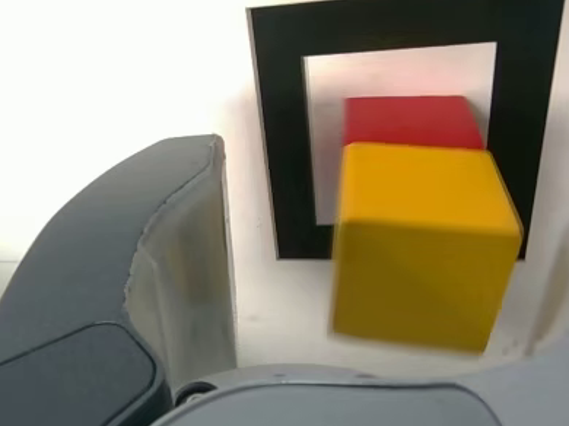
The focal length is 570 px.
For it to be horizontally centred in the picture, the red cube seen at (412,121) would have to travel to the left.
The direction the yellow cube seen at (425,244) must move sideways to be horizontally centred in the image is left.
